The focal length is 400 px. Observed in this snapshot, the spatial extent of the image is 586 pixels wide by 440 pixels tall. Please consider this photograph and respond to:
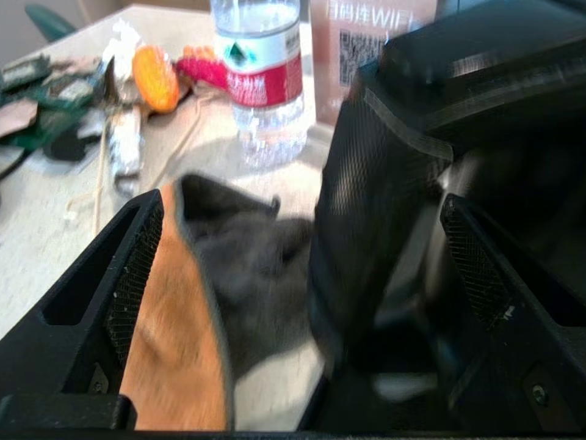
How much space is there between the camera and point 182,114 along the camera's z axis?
451mm

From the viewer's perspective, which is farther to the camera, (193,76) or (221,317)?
(193,76)

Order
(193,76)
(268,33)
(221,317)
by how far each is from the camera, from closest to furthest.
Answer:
(221,317), (268,33), (193,76)

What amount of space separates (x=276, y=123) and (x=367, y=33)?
0.101m

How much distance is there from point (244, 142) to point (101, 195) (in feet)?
0.463

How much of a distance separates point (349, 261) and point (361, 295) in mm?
14

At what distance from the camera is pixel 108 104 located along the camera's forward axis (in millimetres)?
439

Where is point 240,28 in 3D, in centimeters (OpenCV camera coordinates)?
(-3.9, -13.9, 28.8)

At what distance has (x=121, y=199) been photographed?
1.146 feet

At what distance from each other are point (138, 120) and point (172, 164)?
0.065 meters

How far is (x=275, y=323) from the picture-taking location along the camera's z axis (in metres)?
0.233

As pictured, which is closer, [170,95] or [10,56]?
[170,95]

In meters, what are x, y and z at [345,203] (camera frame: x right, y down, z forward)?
(0.016, -0.005, 0.122)

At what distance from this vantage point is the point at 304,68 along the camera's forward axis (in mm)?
488

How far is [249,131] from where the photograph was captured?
34.9cm

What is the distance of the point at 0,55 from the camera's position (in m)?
1.567

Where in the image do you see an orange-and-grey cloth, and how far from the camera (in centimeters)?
(173, 342), 21.1 centimeters

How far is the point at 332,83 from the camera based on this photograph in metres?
0.369
